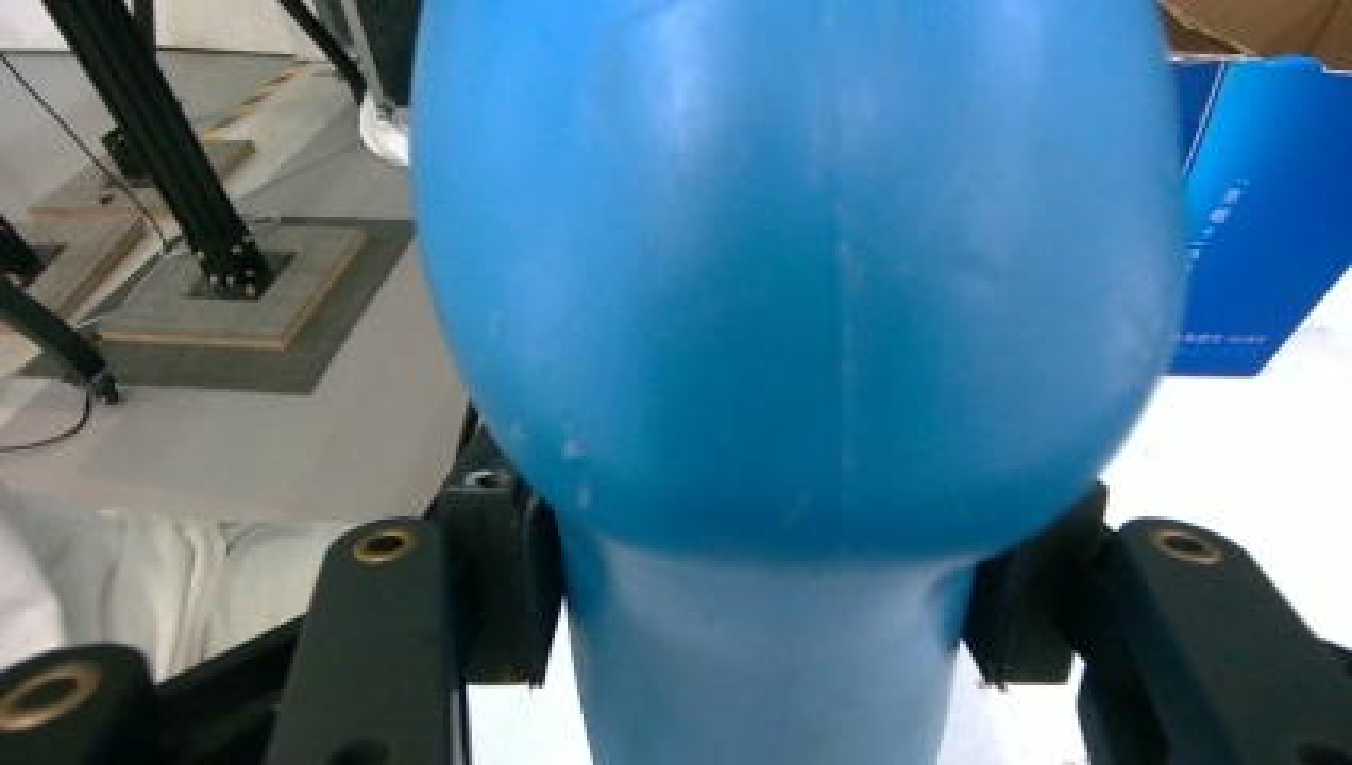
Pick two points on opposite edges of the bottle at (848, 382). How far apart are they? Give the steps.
Physical size ≈ 5.3 cm
Edges: (467, 382), (1152, 382)
Size in the image = 1152 - 467 = 685 px
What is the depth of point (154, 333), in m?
1.378
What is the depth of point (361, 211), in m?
1.747
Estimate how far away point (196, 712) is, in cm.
6.1
